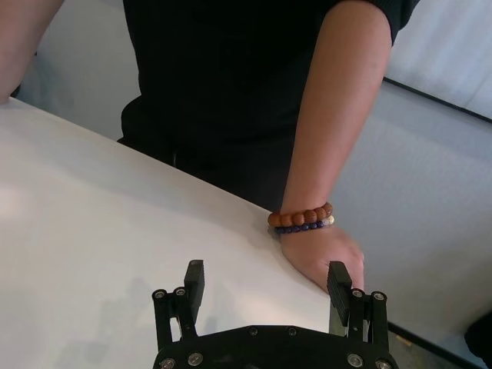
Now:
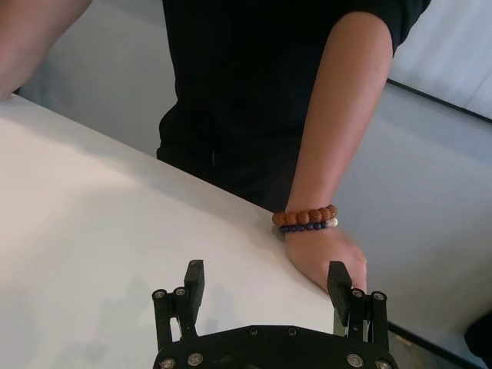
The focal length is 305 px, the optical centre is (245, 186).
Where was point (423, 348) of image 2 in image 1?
[423, 349]
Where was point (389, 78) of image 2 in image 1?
[388, 77]
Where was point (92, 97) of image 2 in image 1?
[92, 97]
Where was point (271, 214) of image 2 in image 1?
[267, 215]
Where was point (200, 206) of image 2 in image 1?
[196, 206]
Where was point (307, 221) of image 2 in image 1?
[302, 222]
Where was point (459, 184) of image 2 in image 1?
[459, 184]
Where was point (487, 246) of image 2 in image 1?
[487, 246]
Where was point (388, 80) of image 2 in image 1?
[387, 79]
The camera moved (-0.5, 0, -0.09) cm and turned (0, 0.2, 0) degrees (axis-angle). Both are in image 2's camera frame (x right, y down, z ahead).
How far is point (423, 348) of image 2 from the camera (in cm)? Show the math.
Match in image 1: (423, 349)
Lens distortion: small
Corrected for the turn = (423, 349) rotated by (0, -0.2, 0) degrees = (422, 349)
Disparity in x = 422 - 423 = -1 px, too small to triangulate
Depth ≈ 138.2 cm
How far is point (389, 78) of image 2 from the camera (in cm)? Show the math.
Match in image 1: (388, 77)
Lens distortion: small
Corrected for the turn = (388, 77) rotated by (0, -0.2, 0) degrees = (387, 77)
Disparity in x = 387 - 389 = -2 px, too small to triangulate
Depth ≈ 105.9 cm
